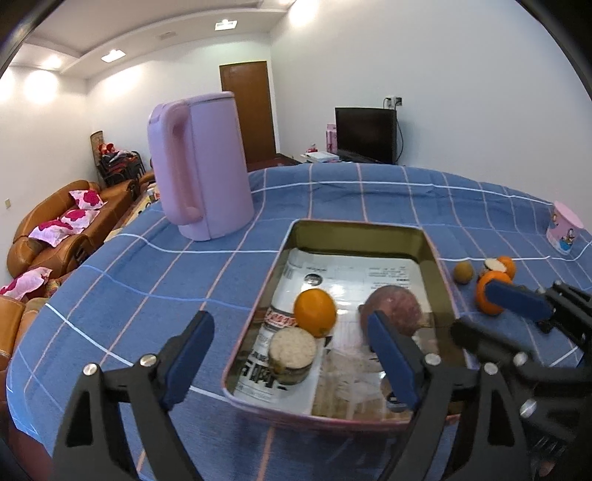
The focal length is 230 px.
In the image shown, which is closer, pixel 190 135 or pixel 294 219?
pixel 190 135

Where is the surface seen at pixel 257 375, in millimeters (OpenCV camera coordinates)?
(-23, 89, 145)

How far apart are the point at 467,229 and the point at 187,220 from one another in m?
0.435

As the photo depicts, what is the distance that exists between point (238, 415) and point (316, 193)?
349 mm

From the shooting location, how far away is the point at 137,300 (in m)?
0.222

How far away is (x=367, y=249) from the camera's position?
254 millimetres

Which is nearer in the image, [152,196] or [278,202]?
[278,202]

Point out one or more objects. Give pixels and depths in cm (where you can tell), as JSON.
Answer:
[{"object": "pink cup", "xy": [564, 229]}, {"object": "big purple fruit", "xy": [392, 308], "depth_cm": 14.1}, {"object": "tall pink kettle", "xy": [201, 166], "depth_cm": 27.1}, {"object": "shallow tray", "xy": [355, 226], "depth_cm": 24.0}]

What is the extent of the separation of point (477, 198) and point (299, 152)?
3.302 meters

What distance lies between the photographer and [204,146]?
0.258 metres

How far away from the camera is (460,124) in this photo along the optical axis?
2.927ft

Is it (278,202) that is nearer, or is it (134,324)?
(134,324)

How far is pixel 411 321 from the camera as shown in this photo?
0.137 meters

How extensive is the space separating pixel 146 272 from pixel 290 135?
3752 mm

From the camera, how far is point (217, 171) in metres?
0.288

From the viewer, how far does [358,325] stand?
0.602 feet

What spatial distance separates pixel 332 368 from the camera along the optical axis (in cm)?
15.3

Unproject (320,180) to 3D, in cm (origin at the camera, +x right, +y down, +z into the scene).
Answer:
(5.6, -12.9, 38.7)
